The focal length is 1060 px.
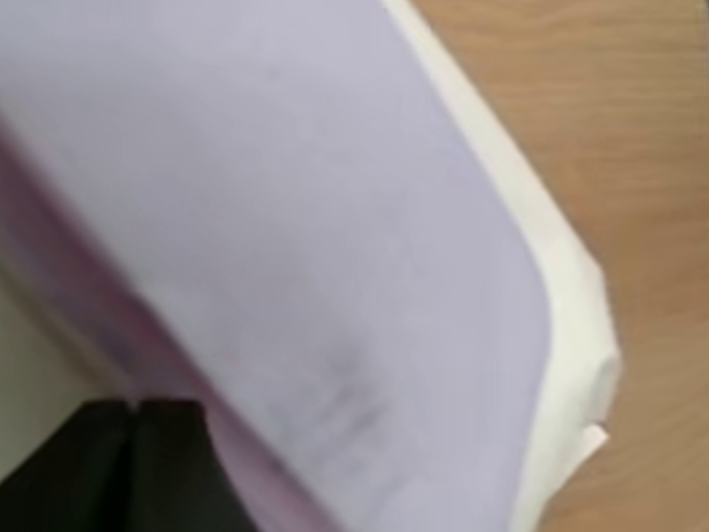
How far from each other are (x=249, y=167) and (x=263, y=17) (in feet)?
0.062

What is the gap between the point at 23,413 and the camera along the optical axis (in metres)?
0.118

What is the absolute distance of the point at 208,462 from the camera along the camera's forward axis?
0.326ft

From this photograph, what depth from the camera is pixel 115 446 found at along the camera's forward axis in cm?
10.2

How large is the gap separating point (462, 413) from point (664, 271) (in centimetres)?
20.3

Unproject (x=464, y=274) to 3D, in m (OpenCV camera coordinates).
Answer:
(0.014, 0.001, 0.141)

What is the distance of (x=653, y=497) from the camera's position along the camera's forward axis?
0.313m

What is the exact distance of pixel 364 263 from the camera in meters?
0.130

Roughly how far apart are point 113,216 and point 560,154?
0.212 metres

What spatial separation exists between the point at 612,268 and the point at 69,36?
23.0cm

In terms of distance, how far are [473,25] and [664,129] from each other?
83mm

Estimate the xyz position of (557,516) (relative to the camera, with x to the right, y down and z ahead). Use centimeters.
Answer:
(5.2, 6.4, 28.8)

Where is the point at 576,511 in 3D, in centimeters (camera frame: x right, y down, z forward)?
(5.8, 6.4, 29.3)

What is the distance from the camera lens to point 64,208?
0.103 meters

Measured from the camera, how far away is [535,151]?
11.55 inches

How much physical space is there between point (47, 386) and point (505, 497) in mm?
61

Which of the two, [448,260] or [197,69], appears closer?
[197,69]

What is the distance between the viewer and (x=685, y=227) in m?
0.333

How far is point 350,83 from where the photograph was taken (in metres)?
0.132
